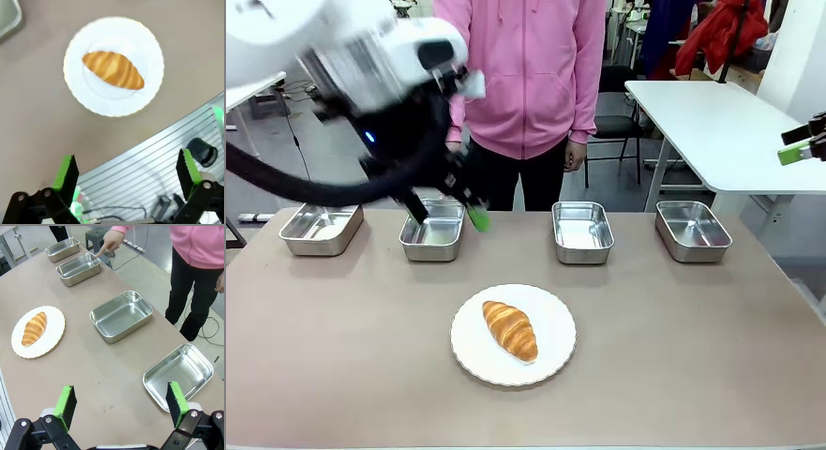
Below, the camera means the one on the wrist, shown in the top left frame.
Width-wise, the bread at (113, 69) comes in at 6.6 cm.
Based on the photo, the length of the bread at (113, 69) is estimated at 13.0 cm.
